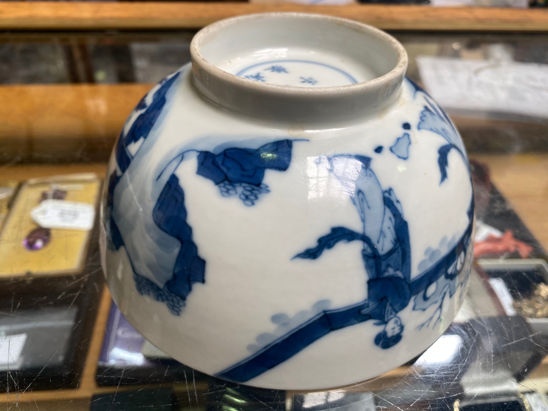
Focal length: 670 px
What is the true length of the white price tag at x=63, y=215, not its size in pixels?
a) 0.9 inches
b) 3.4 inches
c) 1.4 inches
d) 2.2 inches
c
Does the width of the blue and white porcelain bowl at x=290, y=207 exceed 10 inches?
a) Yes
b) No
b
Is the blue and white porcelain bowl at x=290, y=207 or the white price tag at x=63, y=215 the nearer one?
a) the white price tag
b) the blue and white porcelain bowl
b
